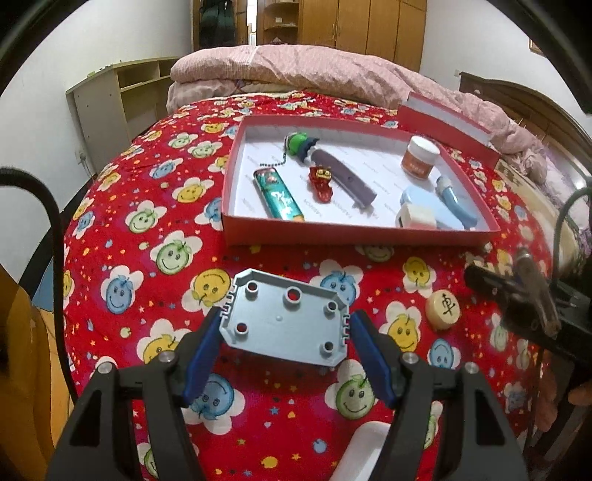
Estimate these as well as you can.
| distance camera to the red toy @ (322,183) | 20.1 cm |
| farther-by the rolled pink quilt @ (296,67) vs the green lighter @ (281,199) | 40.3 cm |
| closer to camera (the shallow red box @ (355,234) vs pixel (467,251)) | The shallow red box @ (355,234) |
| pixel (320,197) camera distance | 19.8 cm |
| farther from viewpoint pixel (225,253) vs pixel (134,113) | Pixel (134,113) |
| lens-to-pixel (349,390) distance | 11.7 cm |
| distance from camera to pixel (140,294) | 13.9 cm |
